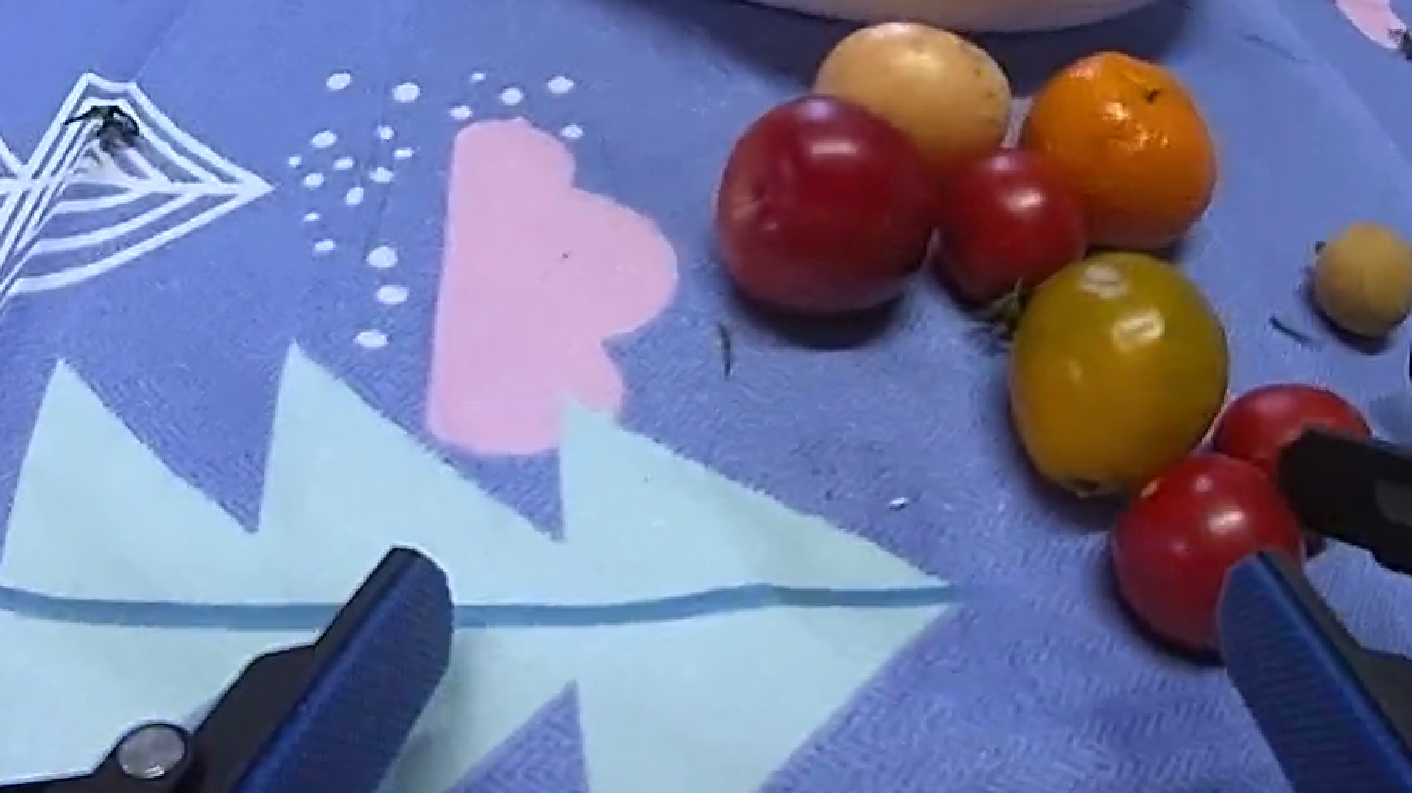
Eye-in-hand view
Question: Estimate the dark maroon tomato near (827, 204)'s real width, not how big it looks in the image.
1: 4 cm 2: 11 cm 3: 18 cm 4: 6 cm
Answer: 1

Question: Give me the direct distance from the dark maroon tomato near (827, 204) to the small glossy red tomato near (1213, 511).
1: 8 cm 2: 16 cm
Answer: 1

